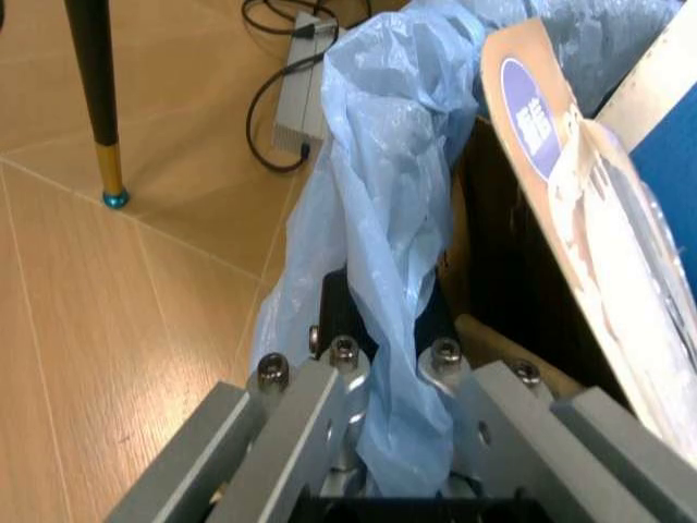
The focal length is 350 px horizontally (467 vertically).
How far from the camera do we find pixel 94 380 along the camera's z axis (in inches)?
17.50

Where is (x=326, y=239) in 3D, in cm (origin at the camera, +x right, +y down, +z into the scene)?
(-0.6, -0.6, 11.5)

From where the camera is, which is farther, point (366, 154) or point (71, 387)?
point (71, 387)

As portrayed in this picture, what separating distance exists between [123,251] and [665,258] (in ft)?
1.912

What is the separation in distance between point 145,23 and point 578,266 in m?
0.813

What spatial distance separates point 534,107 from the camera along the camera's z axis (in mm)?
72

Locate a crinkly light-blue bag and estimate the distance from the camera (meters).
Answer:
(381, 208), 0.095 meters

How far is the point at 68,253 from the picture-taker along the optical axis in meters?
0.488

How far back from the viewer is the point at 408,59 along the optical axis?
0.102 metres

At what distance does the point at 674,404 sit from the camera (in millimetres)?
78

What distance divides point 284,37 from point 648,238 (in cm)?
76.9

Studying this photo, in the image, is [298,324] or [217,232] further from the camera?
[217,232]

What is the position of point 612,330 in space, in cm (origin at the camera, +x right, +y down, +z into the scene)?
(5.0, 0.9, 6.6)

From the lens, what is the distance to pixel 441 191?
4.10 inches

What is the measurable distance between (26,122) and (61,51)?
0.123 metres

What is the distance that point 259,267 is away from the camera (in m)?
0.554

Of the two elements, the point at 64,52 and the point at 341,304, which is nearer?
the point at 341,304

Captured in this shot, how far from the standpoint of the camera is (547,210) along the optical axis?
0.063 metres
